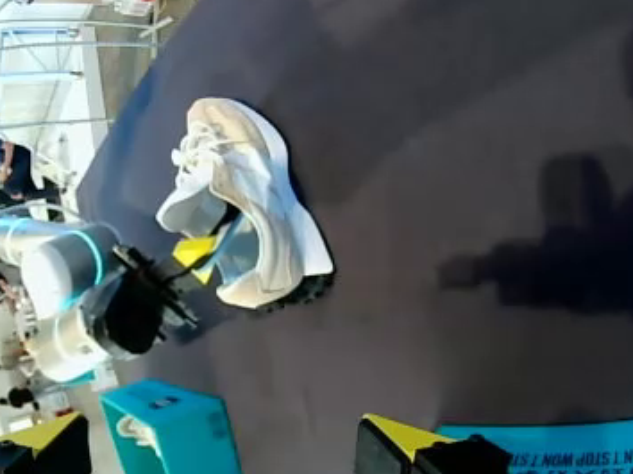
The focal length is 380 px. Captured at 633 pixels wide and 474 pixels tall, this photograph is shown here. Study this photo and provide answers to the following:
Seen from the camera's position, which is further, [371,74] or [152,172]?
[152,172]

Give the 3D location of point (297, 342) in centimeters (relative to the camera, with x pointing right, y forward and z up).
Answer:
(-2.1, 46.7, -13.3)

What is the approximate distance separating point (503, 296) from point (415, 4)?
271mm

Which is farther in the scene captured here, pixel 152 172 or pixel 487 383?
pixel 152 172

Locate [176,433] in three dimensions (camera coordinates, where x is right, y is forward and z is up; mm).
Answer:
(-217, 525, -321)

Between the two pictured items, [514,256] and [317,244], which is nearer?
[514,256]

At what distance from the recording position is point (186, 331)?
660mm

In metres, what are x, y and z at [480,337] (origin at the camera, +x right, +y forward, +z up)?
(0.152, 0.311, -0.083)

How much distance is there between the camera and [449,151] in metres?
0.316

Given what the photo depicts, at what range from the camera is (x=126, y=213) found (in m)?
0.791

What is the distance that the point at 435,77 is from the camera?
31.2cm

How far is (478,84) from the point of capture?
0.287m

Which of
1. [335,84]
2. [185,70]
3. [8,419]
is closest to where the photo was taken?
[335,84]

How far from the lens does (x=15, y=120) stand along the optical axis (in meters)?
3.142

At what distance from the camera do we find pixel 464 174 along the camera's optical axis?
0.310 m

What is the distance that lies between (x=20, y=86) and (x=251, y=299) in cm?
405.0

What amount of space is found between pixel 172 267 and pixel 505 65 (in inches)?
14.83

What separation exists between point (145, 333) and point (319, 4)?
420mm

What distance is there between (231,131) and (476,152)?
0.861 ft

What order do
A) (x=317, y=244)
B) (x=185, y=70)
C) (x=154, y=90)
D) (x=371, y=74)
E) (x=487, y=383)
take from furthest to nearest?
(x=154, y=90)
(x=185, y=70)
(x=317, y=244)
(x=371, y=74)
(x=487, y=383)

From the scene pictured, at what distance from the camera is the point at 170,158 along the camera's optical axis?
0.624 metres

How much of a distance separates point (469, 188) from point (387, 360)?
19.2cm

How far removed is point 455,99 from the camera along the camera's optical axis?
304mm
